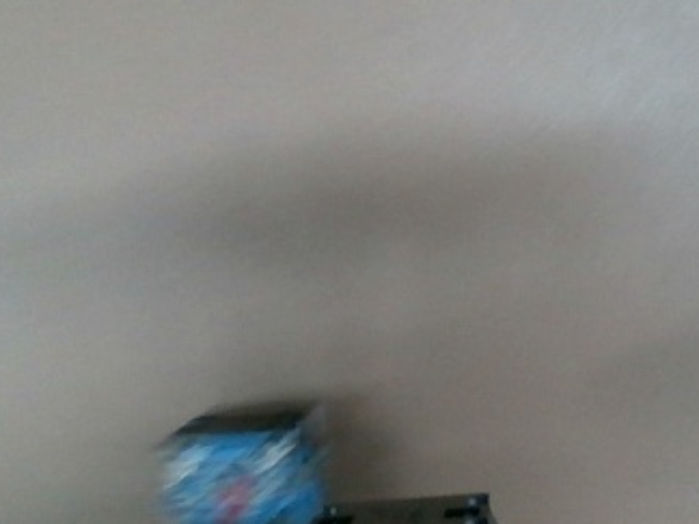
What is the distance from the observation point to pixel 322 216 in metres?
0.24

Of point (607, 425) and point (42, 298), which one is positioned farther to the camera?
point (42, 298)

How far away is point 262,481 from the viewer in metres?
0.23

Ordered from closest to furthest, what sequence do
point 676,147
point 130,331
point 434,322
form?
point 676,147 < point 434,322 < point 130,331

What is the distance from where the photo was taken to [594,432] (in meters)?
0.23

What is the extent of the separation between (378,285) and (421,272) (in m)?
0.01

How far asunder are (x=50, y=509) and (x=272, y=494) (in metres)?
0.09

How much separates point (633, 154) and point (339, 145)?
0.268ft

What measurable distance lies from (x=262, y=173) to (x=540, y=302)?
8.8 cm

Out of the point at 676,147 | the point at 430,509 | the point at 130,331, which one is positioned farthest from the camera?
the point at 130,331

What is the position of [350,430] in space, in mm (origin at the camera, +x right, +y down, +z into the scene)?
(1, 50, 251)

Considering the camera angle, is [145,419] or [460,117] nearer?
[460,117]

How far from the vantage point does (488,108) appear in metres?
0.23

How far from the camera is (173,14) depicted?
24.3 centimetres

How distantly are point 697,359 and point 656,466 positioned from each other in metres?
0.03

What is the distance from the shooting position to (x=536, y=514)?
242 mm

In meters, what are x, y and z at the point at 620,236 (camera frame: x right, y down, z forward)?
(0.075, -0.007, 0.225)

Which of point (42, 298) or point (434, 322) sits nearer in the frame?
point (434, 322)

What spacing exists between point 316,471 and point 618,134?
0.13m

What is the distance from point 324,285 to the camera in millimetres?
246

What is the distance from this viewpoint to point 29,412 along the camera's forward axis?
27.2 centimetres

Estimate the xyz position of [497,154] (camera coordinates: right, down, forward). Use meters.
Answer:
(0.041, -0.030, 0.229)

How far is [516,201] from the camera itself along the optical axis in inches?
9.06
